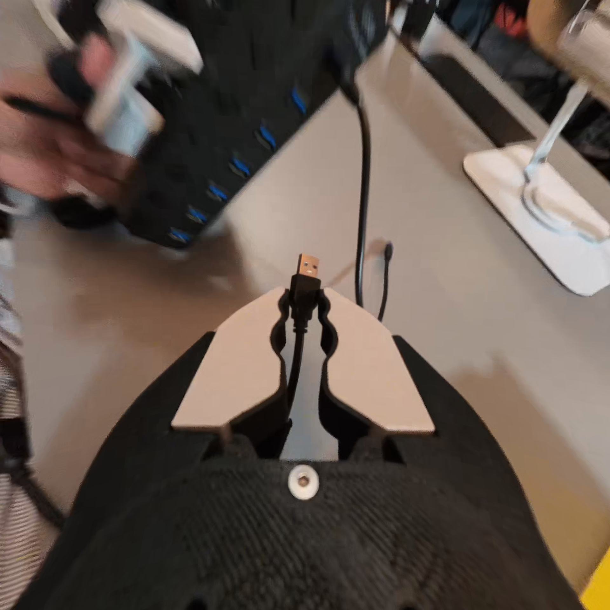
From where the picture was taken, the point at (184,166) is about 139 mm away.
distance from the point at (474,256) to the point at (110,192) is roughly 339 mm
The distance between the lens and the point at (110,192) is 175 mm.
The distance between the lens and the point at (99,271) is 193 mm.
